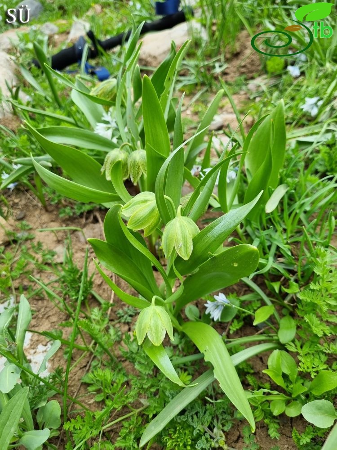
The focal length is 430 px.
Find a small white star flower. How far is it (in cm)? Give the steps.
Position in the image: (106, 126)
Edges: (103, 137), (110, 111)
Apparent size = √((110 - 103)² + (137 - 111)²) = 27 px
Real size ≈ 2.6 cm
Depth = focal length · real size / apparent size = 430 · 2.6 / 27 = 41.4 cm
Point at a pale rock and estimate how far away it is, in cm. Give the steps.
Position in the image: (164, 40)
Edges: (139, 58), (200, 24)
Apparent size = √((200 - 139)² + (58 - 24)²) = 70 px
Real size ≈ 11.3 cm
Depth = focal length · real size / apparent size = 430 · 11.3 / 70 = 69.4 cm
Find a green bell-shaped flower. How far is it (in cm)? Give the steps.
Position in the image: (179, 236)
Edges: (167, 257), (181, 206)
Apparent size = √((181 - 167)² + (257 - 206)²) = 53 px
Real size ≈ 3.5 cm
Depth = focal length · real size / apparent size = 430 · 3.5 / 53 = 28.4 cm
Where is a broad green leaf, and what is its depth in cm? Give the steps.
Position in the image: (196, 392)
Edges: (139, 445), (272, 342)
Apparent size = √((272 - 139)² + (445 - 342)²) = 168 px
Real size ≈ 12.0 cm
Depth = focal length · real size / apparent size = 430 · 12.0 / 168 = 30.7 cm
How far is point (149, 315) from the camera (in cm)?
28.5
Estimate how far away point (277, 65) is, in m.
0.57
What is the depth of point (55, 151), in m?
0.36
